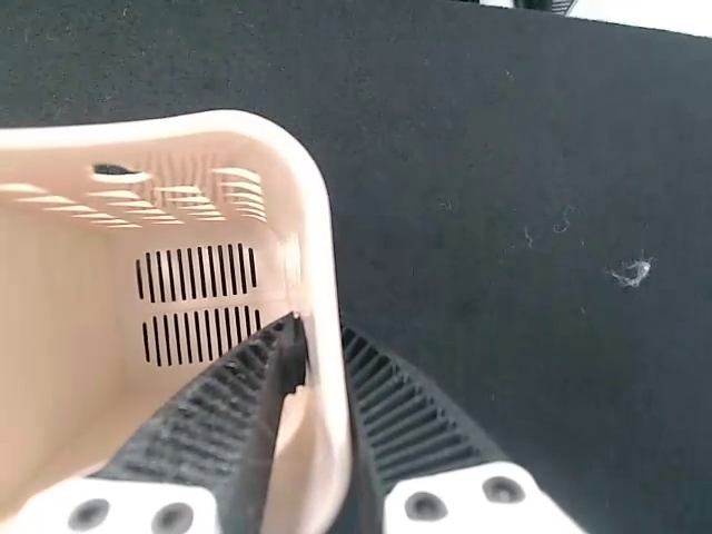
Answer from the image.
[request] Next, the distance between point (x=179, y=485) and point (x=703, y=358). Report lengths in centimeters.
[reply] approx. 26.5 cm
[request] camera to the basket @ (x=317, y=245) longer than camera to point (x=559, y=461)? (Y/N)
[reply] N
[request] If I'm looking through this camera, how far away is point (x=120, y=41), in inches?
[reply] approx. 11.0 in
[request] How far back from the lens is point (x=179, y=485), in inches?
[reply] approx. 3.1 in
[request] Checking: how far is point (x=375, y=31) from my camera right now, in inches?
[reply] approx. 11.4 in
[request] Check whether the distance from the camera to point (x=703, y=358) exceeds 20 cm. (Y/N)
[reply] Y
